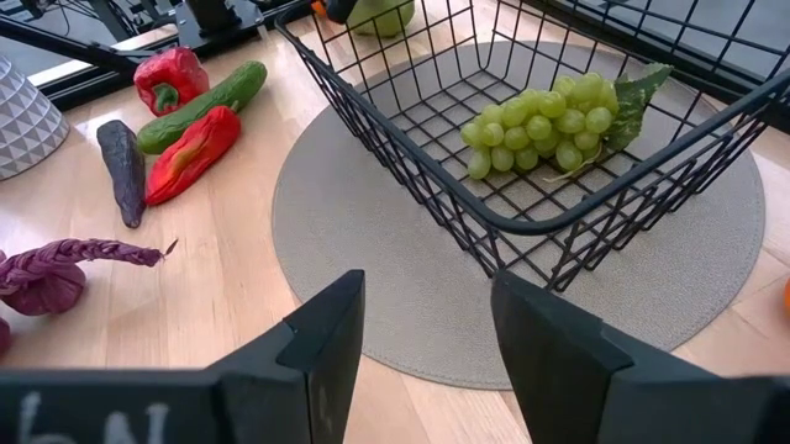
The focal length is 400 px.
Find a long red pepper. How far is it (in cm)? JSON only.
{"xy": [210, 136], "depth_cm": 39.1}
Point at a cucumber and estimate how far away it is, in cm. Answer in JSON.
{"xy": [237, 88], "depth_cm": 43.9}
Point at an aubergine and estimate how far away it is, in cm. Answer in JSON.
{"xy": [116, 137], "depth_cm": 41.4}
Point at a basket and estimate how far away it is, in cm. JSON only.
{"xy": [522, 226], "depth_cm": 12.9}
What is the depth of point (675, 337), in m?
0.208
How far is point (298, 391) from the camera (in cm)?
5.6
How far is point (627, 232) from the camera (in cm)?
24.1
